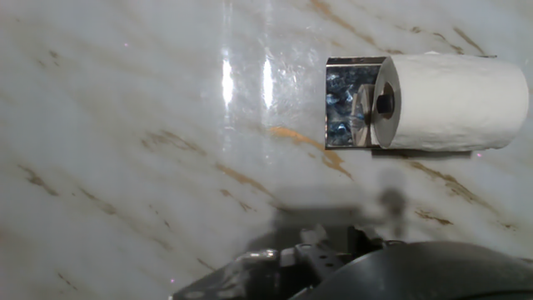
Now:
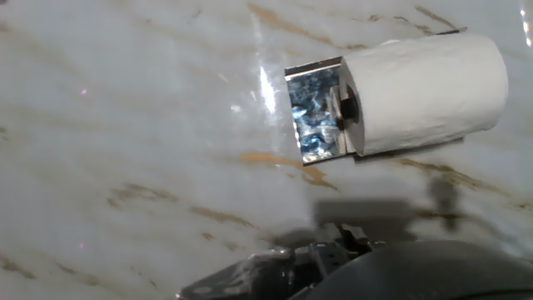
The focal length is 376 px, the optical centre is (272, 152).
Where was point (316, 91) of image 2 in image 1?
[351, 84]
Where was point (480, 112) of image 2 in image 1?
[498, 130]
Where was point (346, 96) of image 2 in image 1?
[382, 93]
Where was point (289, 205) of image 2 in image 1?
[304, 181]
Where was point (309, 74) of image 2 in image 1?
[348, 67]
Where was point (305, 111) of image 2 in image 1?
[337, 100]
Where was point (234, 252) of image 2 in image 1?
[247, 212]
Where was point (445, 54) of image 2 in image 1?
[480, 73]
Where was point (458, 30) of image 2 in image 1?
[489, 56]
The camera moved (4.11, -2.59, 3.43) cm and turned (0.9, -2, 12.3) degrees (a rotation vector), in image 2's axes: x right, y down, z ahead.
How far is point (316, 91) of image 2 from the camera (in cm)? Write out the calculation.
Same point in image 1: (351, 84)
Lens distortion: small
Without the rotation = (351, 84) rotated by (-0.9, 2, -12.3) degrees = (349, 73)
Parallax in x = 349 - 316 = 33 px
Pixels from centre = 349 - 272 = 77 px
Depth = (focal length * move right - pixels from centre * move ahead) / parallax = (376 * 4.11 - 77 * 3.43) / 33 = (1545.36 - 264.11) / 33 = 1281.25 / 33 = 38.8 cm
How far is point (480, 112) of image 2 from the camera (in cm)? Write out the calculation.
Same point in image 1: (498, 130)
Lens distortion: small
Without the rotation = (498, 130) rotated by (-0.9, 2, -12.3) degrees = (506, 85)
Parallax in y = 85 - 112 = -27 px
Pixels from centre = 85 - 152 = -67 px
Depth = (focal length * move down - pixels from centre * move ahead) / parallax = (376 * (-2.59) - (-67) * 3.43) / (-27) = (-973.84 - (-229.81)) / (-27) = -744.03 / (-27) = 27.6 cm
